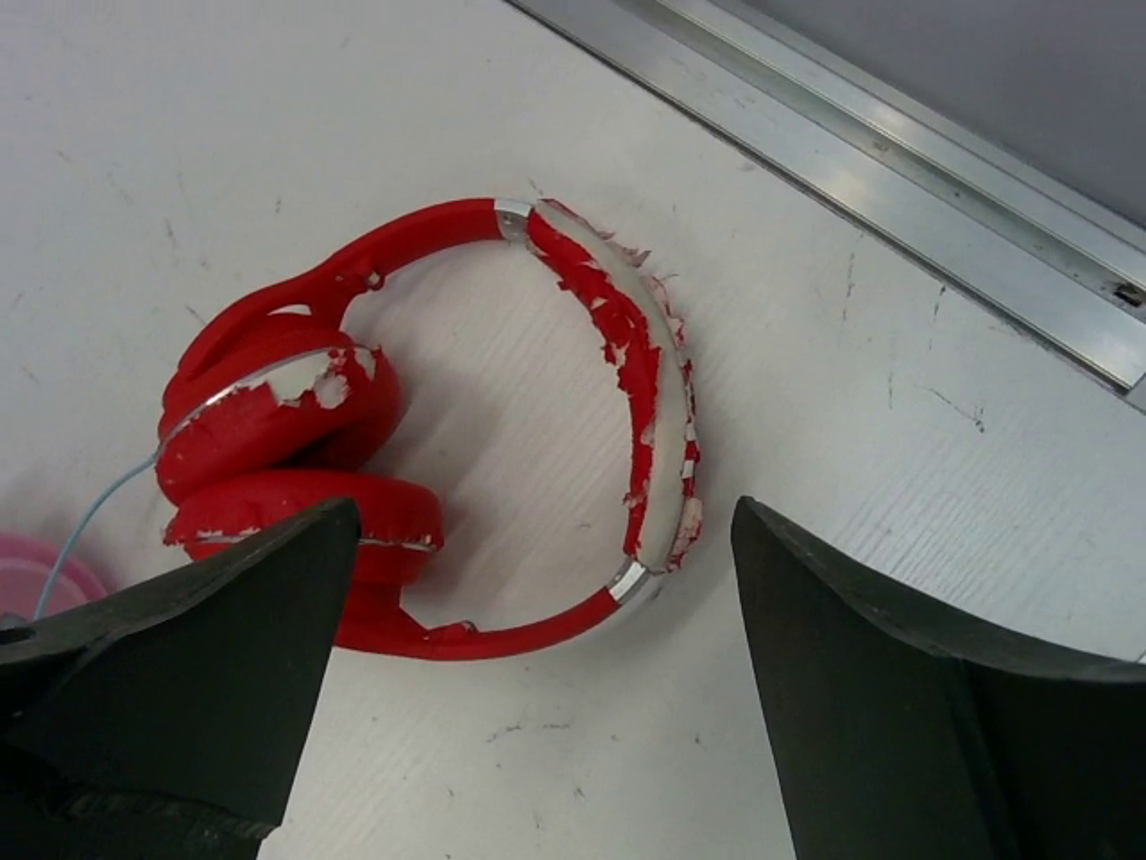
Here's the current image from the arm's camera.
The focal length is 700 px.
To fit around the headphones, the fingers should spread 17.8 centimeters.
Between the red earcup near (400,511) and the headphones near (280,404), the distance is 5.0 centimeters.
